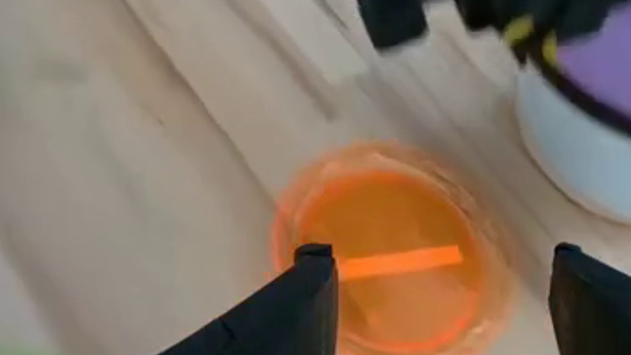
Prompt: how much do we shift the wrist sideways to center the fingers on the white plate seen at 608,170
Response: right by 17.0 cm

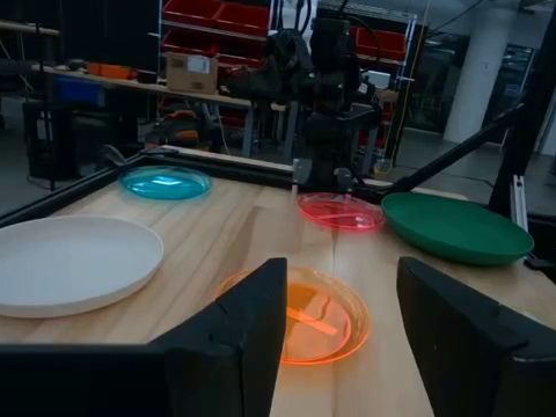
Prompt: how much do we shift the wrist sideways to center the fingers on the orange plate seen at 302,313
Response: left by 2.4 cm

